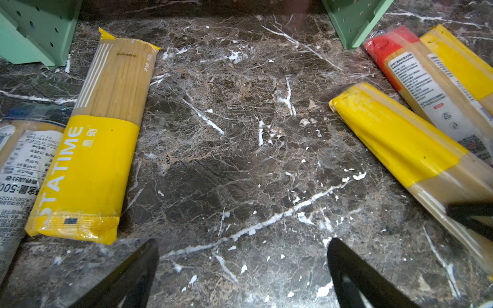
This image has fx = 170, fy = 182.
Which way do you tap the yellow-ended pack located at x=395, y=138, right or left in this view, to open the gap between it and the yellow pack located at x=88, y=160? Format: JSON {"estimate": "right"}
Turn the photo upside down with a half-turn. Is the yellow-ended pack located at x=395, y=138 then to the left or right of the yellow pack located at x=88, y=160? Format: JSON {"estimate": "left"}
